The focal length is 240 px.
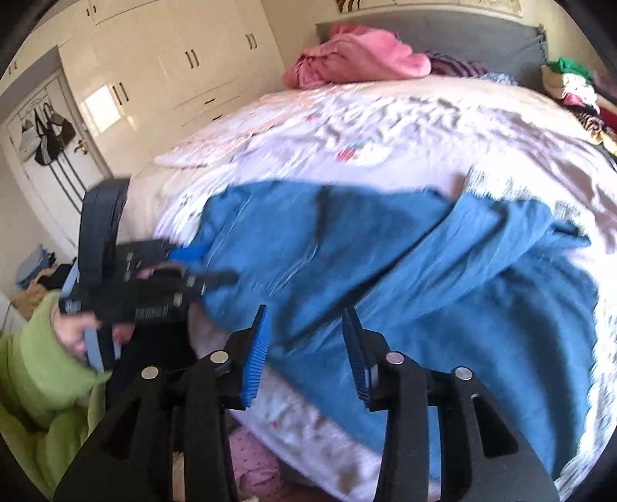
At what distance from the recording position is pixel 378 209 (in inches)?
7.25

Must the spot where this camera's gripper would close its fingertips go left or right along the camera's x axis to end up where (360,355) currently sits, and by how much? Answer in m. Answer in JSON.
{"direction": "right", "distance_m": 0.019}

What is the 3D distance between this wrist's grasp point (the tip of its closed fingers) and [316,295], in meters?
0.051

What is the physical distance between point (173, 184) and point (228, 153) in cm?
16.3

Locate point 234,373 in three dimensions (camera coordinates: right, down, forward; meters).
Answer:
(-0.024, 0.041, 0.070)

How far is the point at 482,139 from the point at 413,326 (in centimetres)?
37.2

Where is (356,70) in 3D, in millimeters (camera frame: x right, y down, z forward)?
(282, -1021, 1008)

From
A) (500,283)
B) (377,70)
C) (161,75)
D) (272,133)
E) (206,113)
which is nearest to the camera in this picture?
(500,283)

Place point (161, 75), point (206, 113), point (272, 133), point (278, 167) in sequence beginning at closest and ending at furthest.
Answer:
point (278, 167) < point (272, 133) < point (161, 75) < point (206, 113)

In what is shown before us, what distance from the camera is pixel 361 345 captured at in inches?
3.33

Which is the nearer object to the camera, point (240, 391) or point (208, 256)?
point (240, 391)

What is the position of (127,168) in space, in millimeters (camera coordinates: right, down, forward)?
(-1629, -767, 1589)

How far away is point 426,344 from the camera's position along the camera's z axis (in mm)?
135

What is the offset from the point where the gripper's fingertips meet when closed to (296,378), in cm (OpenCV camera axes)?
(-0.8, 5.3, 2.5)

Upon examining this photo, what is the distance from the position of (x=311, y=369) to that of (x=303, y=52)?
193.0cm

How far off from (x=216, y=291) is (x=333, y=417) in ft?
0.468

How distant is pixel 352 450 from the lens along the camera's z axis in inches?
4.66

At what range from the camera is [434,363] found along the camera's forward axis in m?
0.125

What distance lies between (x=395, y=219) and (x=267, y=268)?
11.7 cm

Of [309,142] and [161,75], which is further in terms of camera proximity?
[161,75]

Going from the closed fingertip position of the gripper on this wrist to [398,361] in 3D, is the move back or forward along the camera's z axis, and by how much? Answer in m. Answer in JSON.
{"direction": "back", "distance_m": 0.058}

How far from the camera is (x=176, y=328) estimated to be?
266 mm

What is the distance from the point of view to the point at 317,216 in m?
0.222

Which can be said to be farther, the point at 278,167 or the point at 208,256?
the point at 278,167

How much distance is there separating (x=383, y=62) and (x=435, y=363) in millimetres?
1337

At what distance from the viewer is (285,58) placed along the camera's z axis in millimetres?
2173

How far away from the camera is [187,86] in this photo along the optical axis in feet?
5.401
